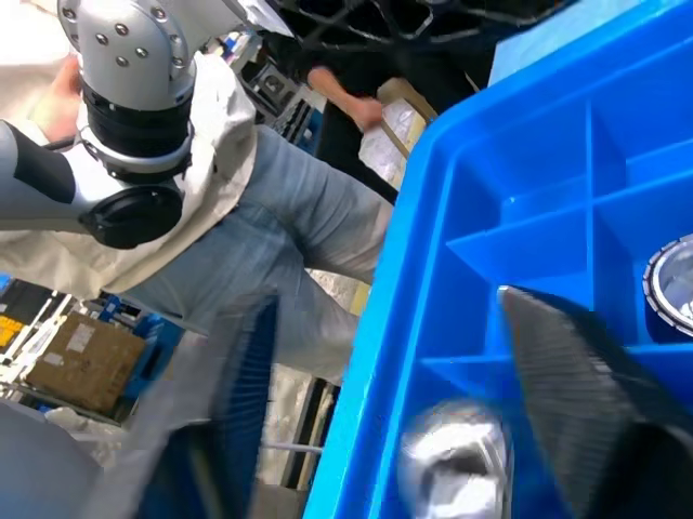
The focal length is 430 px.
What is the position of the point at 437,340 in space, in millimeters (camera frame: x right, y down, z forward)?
(36, 30, 158)

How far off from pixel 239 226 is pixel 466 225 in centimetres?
55.3

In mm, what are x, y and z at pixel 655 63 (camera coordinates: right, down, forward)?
(107, -67, 142)

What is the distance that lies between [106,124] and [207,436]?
0.734ft

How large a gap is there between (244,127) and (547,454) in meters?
0.643

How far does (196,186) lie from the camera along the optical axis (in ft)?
1.984

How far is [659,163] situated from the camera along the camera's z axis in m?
0.162

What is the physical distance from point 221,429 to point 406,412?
90 mm

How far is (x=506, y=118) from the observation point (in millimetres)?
176

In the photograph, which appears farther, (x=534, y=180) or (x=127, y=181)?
(x=127, y=181)

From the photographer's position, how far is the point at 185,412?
64mm

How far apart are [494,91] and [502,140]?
0.021 m

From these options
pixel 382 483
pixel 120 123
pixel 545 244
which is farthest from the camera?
pixel 120 123

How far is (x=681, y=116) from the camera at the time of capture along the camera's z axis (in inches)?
5.96

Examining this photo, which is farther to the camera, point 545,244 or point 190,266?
point 190,266

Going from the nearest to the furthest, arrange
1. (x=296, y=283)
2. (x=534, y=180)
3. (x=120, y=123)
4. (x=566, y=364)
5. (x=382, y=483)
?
(x=566, y=364), (x=382, y=483), (x=534, y=180), (x=120, y=123), (x=296, y=283)

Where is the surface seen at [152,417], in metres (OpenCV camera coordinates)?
(-0.028, 0.024, 0.063)

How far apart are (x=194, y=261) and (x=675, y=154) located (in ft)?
2.008

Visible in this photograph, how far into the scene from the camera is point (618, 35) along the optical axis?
143 mm

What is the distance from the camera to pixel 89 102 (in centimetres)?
22.1

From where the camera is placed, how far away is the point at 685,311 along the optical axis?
0.117 metres

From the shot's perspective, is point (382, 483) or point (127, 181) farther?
point (127, 181)

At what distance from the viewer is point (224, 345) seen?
0.076 m
